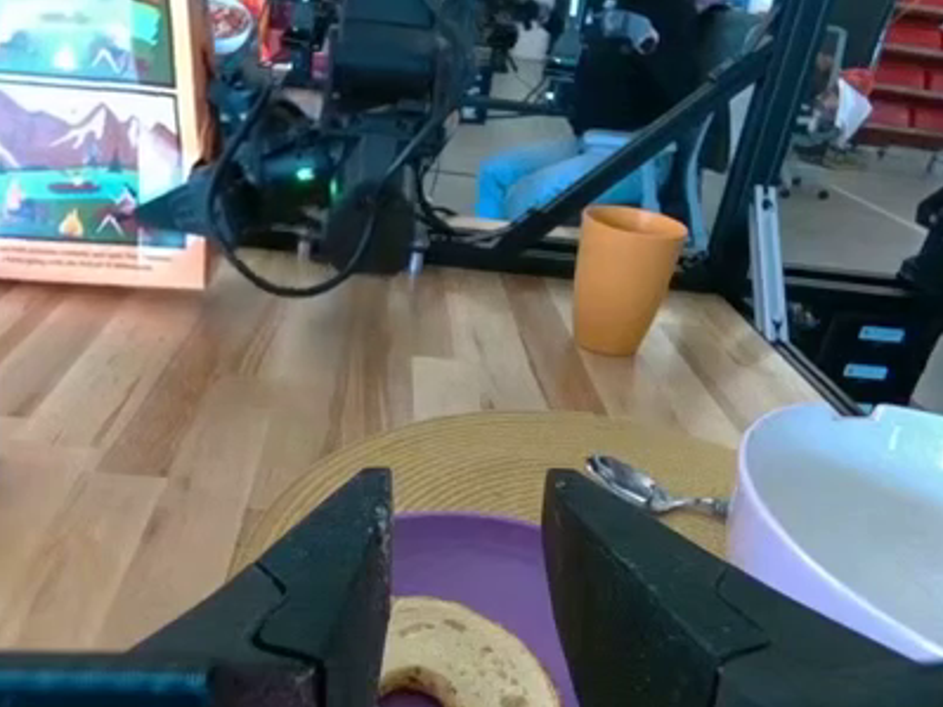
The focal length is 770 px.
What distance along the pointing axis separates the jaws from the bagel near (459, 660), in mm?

128

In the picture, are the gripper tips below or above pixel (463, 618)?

above

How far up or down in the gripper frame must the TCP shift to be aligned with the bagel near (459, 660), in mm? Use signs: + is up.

-138

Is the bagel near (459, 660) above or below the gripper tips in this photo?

below

